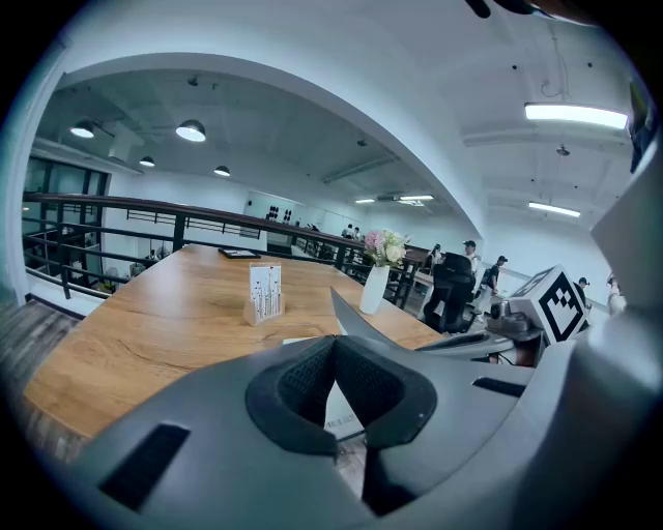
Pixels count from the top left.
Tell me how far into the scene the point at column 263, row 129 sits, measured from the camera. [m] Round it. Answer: 3.00 m
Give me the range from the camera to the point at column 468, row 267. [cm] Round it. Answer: 124 cm
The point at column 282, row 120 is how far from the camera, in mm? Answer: 2638 mm
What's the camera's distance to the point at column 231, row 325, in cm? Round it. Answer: 30 cm
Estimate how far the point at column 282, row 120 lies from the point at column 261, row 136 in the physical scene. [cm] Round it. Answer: 104 cm
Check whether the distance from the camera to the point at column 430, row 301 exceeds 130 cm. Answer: Yes
